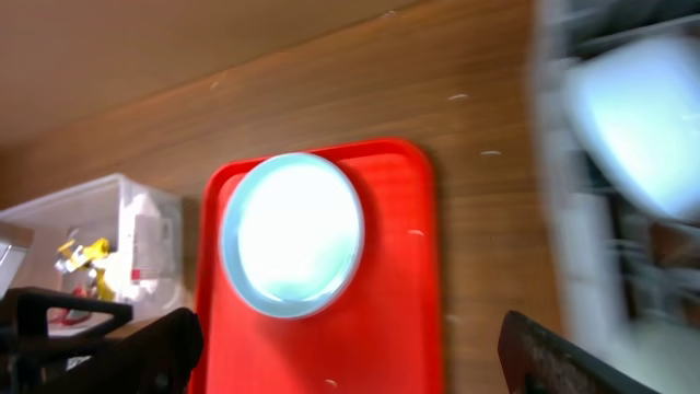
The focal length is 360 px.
Input: Does the gripper move toward the red tray near (363, 348) when it travels right?
1: No
2: Yes
Output: 2
Input: In the camera view, which horizontal direction from the glossy round plate near (292, 228) is the gripper in?
1: left
2: right
Output: 2
Input: which way does the glossy round plate near (292, 228) move in the image to get to the red tray near (363, 348), up or down?
1: down
2: up
Output: 1
